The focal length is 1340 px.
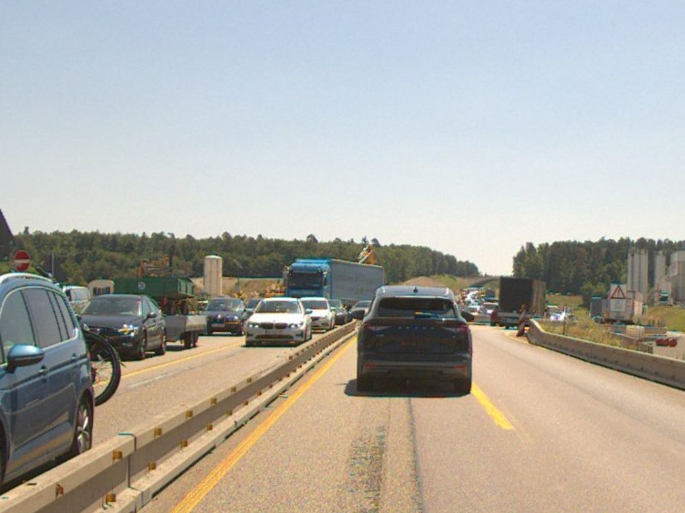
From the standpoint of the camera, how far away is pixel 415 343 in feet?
65.0

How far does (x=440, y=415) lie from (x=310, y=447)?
3.80 meters

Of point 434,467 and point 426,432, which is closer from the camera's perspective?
point 434,467

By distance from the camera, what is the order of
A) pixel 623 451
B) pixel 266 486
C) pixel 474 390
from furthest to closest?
pixel 474 390
pixel 623 451
pixel 266 486

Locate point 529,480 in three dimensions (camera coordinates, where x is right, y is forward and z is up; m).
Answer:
(1.56, 11.10, -1.78)

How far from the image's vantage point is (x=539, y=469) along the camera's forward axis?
11.9 metres

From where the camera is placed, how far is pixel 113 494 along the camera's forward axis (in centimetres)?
868

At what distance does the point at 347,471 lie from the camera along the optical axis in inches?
455

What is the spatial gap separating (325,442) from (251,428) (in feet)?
5.66

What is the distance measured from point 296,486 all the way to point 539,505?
2011 millimetres

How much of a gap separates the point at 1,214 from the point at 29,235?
886cm

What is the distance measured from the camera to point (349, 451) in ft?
42.6

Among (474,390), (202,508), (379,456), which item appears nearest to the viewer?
(202,508)

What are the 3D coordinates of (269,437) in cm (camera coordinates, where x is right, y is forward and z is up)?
(-76, 1420, -183)

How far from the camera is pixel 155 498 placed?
998 cm

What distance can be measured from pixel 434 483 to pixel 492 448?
2657mm

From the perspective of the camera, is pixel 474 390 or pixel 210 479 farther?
pixel 474 390

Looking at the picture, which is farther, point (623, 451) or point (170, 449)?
point (623, 451)

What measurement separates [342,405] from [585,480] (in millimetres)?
7346

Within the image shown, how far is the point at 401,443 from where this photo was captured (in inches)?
539

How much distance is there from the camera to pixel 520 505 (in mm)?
9711

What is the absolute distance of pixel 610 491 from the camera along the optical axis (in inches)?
416

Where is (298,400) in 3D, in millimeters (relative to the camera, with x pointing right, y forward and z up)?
(-633, 19279, -1965)
